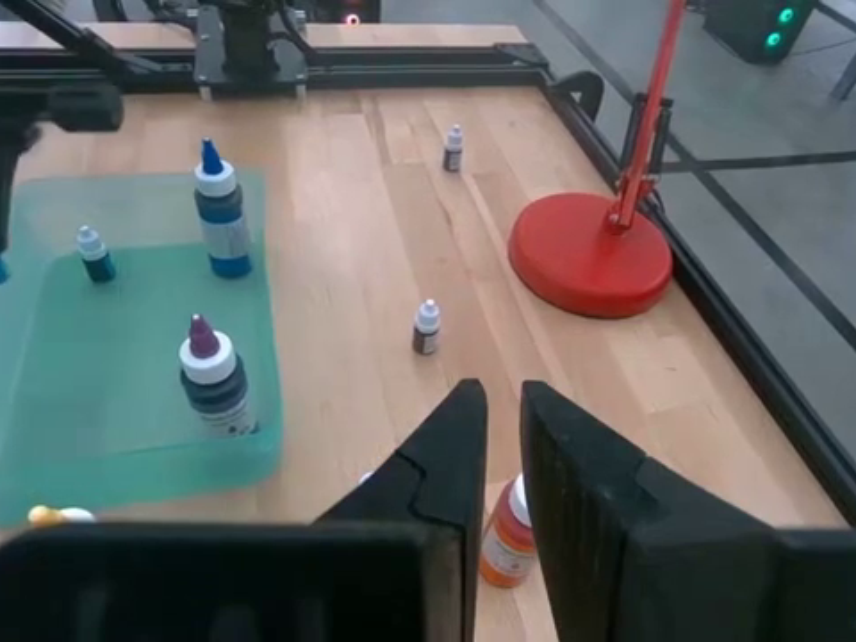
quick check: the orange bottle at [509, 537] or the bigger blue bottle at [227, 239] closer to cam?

The orange bottle, I think.

